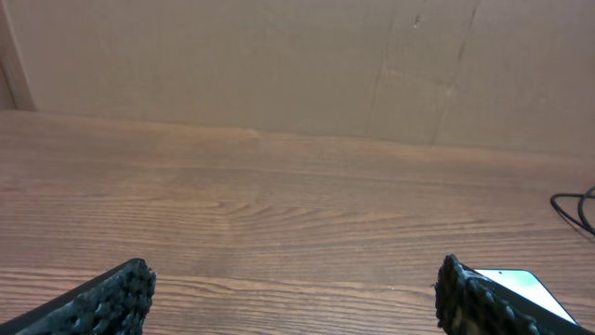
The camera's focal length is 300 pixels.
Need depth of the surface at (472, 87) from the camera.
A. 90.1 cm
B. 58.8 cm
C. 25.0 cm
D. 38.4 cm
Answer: B
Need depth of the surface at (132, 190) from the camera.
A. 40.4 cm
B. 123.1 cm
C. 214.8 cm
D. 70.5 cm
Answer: A
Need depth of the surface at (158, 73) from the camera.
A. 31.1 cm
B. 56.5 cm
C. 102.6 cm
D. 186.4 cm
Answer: B
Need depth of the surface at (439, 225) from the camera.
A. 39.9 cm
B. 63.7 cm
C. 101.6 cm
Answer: A
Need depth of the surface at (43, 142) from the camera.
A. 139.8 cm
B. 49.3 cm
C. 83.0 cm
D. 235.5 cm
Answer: B
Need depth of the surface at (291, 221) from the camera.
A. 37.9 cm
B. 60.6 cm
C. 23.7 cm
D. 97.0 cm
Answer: A
